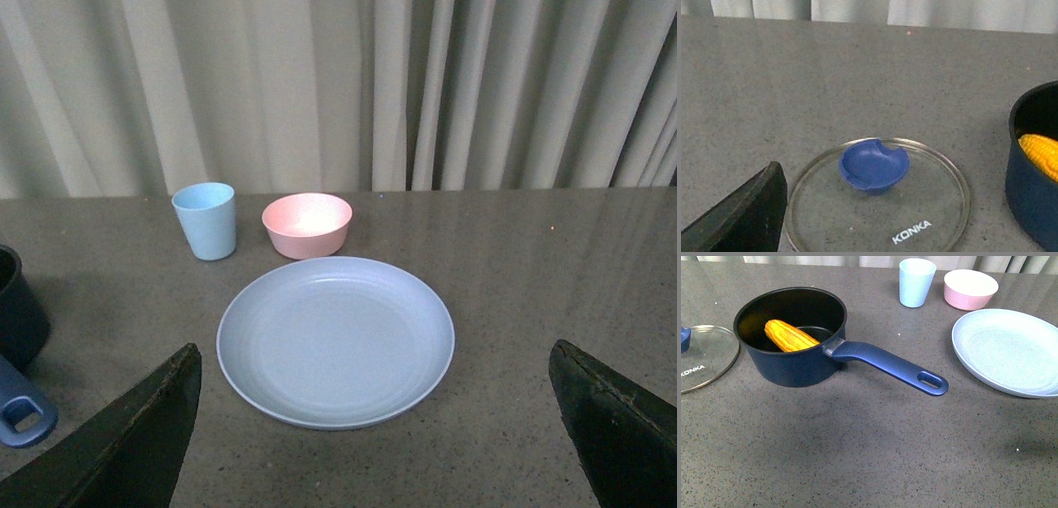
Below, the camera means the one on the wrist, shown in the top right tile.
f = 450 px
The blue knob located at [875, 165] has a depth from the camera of 39.2 cm.
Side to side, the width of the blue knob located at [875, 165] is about 5.8 cm.
